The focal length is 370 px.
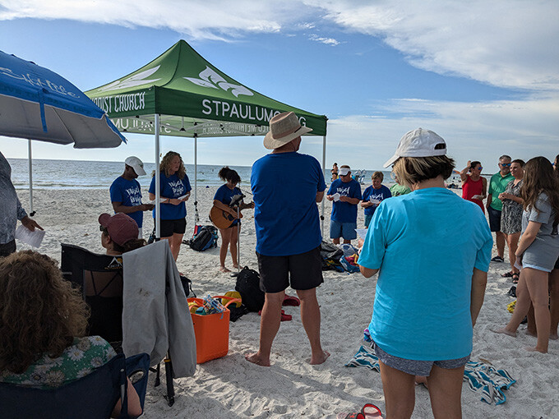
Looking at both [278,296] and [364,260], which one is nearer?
[364,260]

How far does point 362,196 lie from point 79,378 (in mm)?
5946

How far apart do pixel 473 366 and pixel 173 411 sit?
89.1 inches

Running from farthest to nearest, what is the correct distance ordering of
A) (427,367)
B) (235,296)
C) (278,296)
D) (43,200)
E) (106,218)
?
(43,200) > (235,296) > (278,296) > (106,218) > (427,367)

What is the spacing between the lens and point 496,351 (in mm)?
3303

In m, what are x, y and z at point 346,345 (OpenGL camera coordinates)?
(0.61, -1.23, -3.38)

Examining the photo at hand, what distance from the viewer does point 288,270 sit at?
9.34ft

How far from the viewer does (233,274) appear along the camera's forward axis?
17.9ft

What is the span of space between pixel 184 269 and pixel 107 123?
3.02 metres

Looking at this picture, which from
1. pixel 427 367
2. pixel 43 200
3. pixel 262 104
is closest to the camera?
pixel 427 367

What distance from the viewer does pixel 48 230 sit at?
8914 mm

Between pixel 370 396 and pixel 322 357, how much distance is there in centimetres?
55

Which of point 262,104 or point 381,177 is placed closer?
point 262,104

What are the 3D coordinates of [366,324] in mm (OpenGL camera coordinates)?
(903, -1193, -3883)

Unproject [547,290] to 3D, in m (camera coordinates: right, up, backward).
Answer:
(2.24, -0.68, -3.13)

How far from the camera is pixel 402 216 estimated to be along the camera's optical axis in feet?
4.77

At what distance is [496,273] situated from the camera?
19.3 feet

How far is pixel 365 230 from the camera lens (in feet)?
6.30

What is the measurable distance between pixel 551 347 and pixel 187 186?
4543 mm

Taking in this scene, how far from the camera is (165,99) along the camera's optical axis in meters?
3.89

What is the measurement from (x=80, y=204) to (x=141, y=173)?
1113 centimetres

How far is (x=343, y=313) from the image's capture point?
13.7 feet
